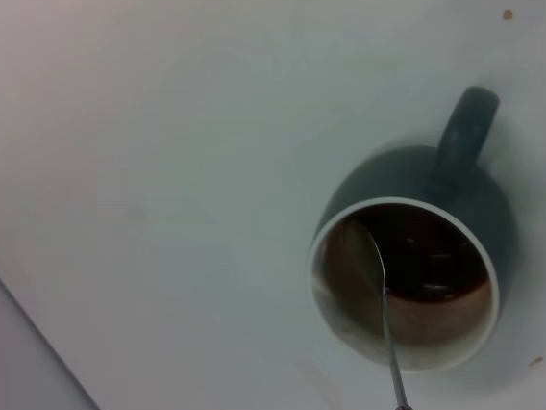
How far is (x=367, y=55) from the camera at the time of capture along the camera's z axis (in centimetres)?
29.7

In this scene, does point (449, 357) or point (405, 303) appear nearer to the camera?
point (449, 357)

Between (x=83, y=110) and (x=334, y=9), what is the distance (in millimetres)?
169

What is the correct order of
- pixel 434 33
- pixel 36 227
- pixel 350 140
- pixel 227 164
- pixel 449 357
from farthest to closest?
pixel 36 227
pixel 227 164
pixel 350 140
pixel 434 33
pixel 449 357

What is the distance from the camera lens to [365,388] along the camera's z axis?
1.167ft

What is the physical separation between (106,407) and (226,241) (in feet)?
0.591

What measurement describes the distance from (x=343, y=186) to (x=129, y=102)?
14.4 cm

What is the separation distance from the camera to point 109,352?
1.386 feet

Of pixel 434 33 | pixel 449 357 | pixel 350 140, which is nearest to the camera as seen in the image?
pixel 449 357

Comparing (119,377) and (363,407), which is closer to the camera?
(363,407)

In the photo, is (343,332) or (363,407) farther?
(363,407)

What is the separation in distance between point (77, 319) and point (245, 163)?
0.185m

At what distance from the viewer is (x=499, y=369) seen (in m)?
0.322

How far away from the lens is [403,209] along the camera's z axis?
0.302 metres

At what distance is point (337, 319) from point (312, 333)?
0.101 meters

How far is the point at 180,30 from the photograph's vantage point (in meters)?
0.328

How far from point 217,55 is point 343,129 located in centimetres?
8.1

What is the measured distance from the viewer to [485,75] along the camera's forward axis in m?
0.280

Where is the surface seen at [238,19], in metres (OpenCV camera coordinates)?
(-0.018, -0.099, 0.315)

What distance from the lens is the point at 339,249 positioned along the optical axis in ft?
0.935

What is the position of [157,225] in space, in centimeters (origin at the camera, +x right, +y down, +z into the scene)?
(-7.4, 1.3, 37.5)

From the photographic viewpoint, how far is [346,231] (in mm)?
294

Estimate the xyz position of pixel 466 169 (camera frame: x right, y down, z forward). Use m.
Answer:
(0.077, -0.014, 0.234)
